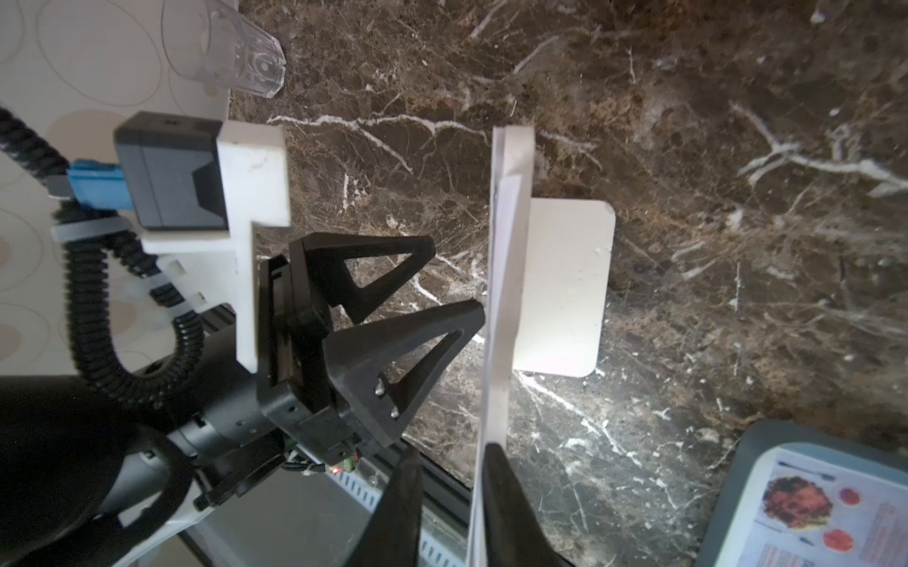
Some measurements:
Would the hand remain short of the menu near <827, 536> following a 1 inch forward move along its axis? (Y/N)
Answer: Y
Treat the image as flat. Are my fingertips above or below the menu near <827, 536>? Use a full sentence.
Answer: In the image, the fingertips are above the menu near <827, 536>.
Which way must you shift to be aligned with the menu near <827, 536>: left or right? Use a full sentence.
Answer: For alignment with the menu near <827, 536>, the direction of travel is right.
